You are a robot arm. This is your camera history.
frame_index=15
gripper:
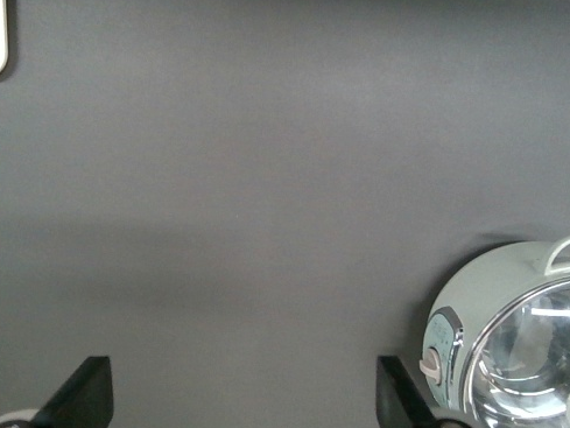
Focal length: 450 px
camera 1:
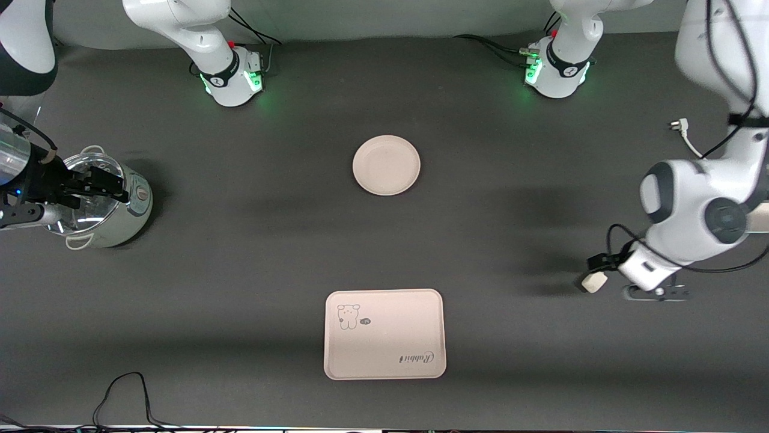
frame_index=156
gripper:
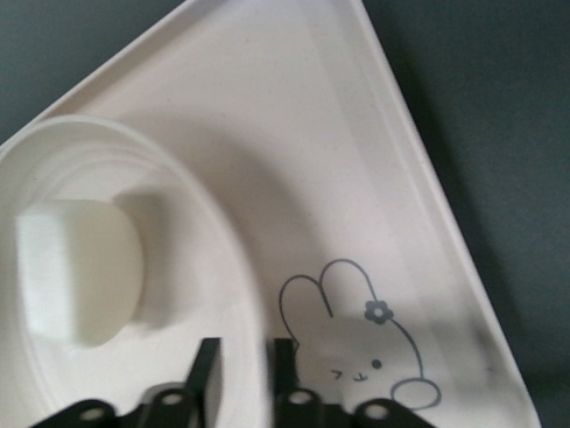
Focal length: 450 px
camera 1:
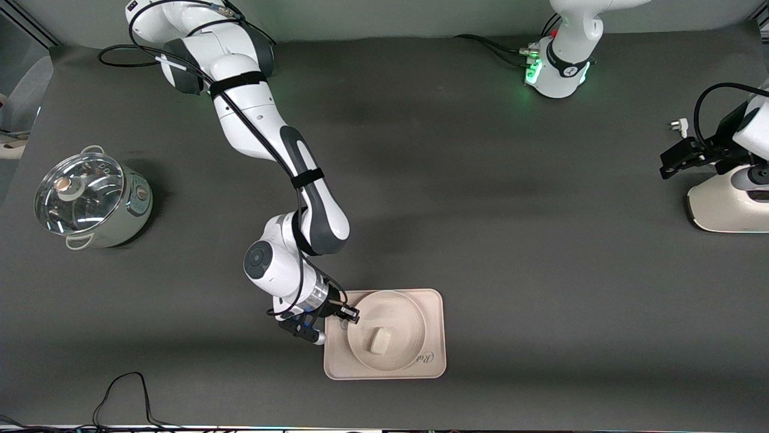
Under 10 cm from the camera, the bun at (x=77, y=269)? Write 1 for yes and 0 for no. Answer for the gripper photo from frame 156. 0
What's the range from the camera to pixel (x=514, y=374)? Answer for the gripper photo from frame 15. Approximately 54.7 cm
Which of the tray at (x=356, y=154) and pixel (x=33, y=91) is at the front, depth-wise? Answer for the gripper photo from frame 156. The tray at (x=356, y=154)
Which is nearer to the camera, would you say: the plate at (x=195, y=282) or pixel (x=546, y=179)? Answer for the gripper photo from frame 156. Pixel (x=546, y=179)
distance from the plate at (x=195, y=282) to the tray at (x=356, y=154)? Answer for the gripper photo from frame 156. Approximately 9.1 cm
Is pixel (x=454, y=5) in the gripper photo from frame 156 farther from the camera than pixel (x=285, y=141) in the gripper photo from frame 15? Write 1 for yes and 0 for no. 0
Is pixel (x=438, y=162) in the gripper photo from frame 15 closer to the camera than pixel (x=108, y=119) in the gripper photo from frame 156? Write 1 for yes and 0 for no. 0
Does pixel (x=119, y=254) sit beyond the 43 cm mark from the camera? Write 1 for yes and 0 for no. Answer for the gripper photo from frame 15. 1
